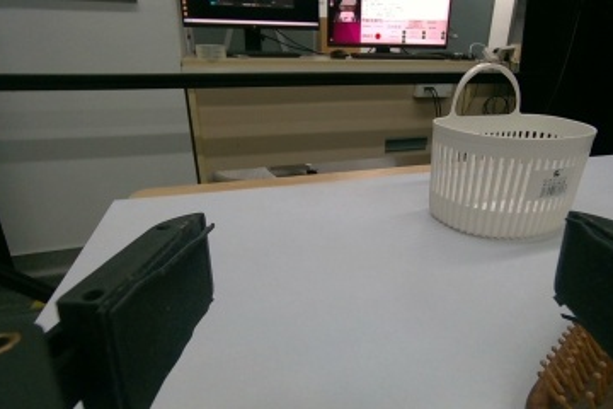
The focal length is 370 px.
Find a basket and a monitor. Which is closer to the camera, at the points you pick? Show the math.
Basket: at (508, 159), depth: about 32.2 cm
Monitor: at (383, 24), depth: about 177.4 cm
Comparison: 32.2 < 177.4
Closer to the camera: basket
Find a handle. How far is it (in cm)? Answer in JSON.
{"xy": [486, 65], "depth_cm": 39.7}
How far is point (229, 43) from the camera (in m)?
2.021
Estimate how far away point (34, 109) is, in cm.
118.7
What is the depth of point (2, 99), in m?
1.149
